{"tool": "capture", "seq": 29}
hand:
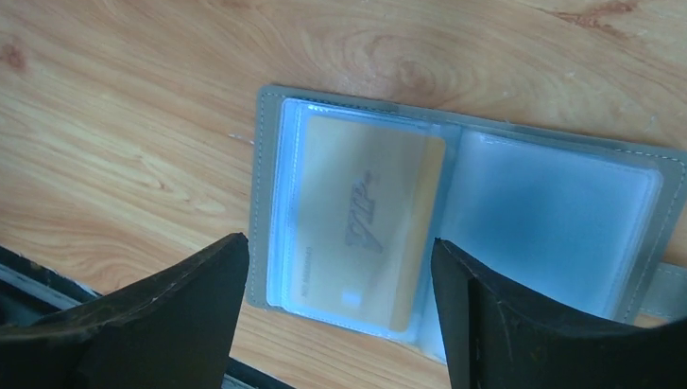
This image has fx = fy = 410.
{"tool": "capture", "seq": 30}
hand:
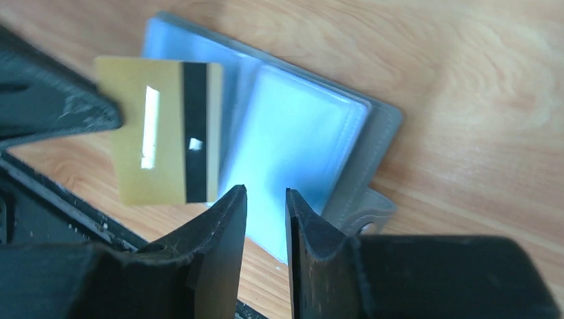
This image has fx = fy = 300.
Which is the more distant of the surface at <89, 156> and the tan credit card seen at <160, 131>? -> the surface at <89, 156>
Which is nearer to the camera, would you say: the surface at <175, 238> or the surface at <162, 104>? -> the surface at <175, 238>
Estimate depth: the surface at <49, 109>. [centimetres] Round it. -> roughly 12 centimetres
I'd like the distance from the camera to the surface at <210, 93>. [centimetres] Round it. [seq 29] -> roughly 18 centimetres
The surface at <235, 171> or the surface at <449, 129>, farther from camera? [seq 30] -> the surface at <235, 171>
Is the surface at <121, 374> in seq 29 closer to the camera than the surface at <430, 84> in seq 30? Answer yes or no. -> yes
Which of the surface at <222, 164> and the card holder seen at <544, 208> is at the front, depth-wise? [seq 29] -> the card holder seen at <544, 208>
